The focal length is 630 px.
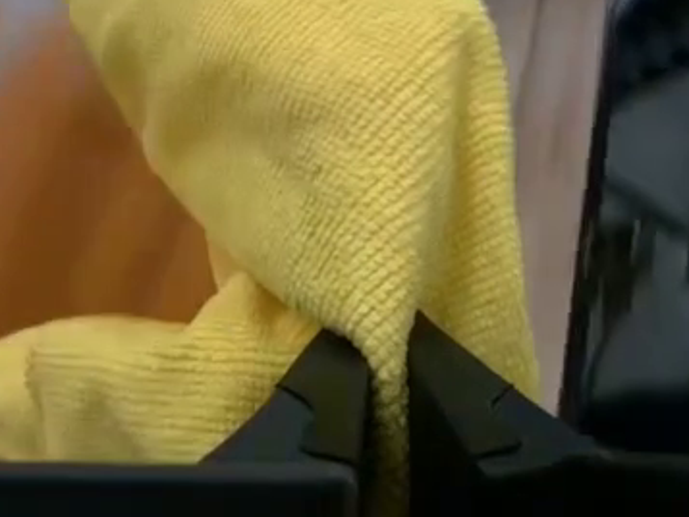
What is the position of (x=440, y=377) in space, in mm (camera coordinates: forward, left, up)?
(78, -12, -15)

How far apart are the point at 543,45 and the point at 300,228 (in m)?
0.557

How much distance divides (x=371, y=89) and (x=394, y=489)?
0.060m

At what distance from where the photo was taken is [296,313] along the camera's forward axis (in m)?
0.105

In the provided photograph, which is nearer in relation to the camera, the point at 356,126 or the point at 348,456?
the point at 348,456

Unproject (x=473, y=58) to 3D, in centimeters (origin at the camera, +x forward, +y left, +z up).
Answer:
(10.7, -2.2, 3.4)

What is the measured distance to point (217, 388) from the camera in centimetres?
10.8

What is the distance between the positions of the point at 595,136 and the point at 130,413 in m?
0.577

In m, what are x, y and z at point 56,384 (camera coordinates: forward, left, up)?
(0.132, 0.062, -0.027)

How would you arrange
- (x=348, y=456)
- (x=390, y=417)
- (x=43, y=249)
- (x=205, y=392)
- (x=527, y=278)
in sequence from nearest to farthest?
(x=348, y=456)
(x=390, y=417)
(x=205, y=392)
(x=43, y=249)
(x=527, y=278)

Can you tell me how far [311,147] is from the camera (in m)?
0.102

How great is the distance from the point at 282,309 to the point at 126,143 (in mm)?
260

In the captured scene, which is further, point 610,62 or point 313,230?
point 610,62

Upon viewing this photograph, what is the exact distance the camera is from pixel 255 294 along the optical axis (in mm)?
112

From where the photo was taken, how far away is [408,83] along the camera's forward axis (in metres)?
0.098

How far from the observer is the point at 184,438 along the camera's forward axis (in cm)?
11.1

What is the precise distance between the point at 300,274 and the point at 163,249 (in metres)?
0.246

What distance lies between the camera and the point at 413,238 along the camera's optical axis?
0.311 feet

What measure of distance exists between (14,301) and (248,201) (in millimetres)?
239

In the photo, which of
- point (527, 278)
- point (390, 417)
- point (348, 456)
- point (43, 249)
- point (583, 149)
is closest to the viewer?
point (348, 456)

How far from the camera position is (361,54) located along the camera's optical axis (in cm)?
10.1

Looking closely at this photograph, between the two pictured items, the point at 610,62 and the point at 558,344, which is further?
the point at 610,62

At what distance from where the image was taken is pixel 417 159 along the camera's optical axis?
9.6 centimetres
